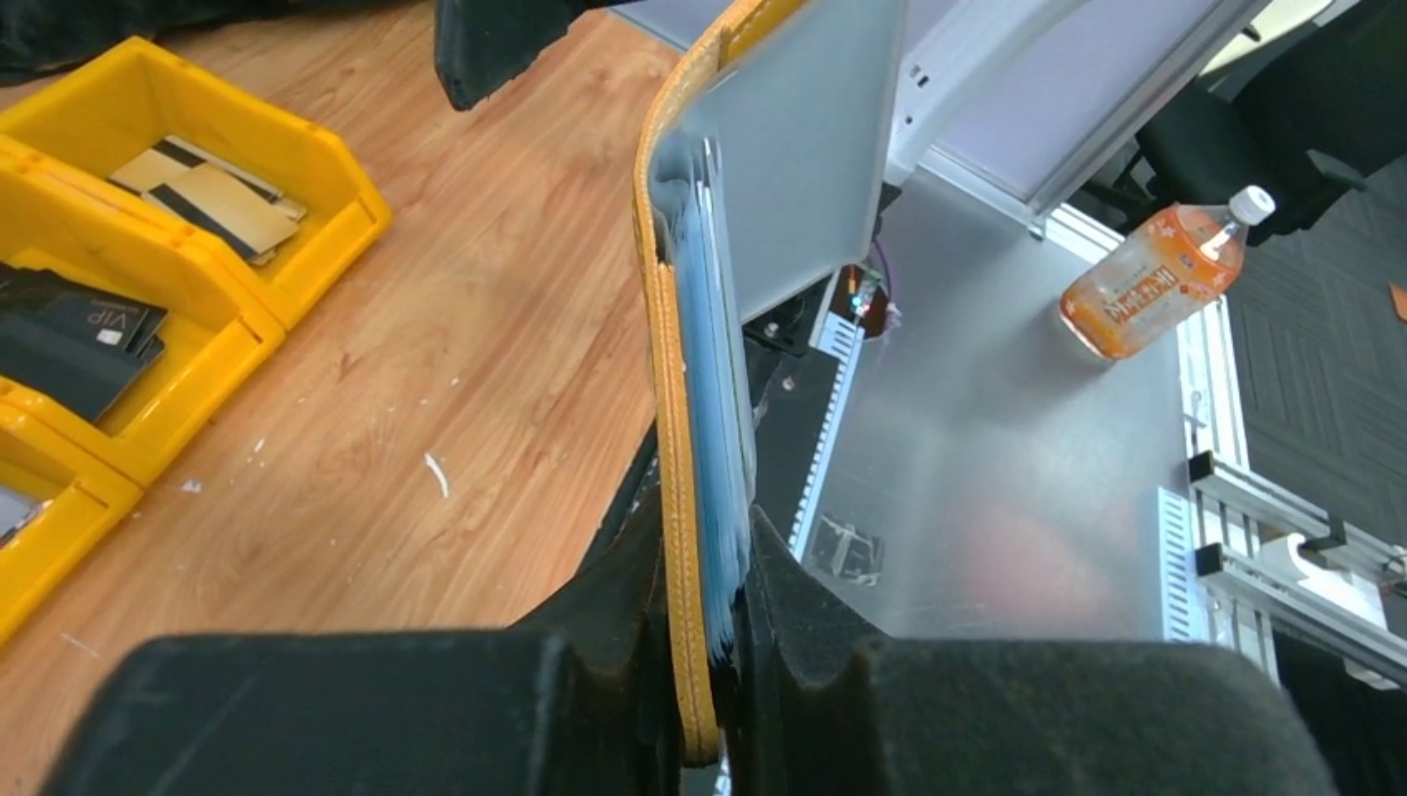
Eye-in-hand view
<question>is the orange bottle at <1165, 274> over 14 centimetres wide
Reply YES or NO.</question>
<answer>NO</answer>
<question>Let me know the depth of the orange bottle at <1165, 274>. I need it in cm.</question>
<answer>Around 66.9 centimetres</answer>
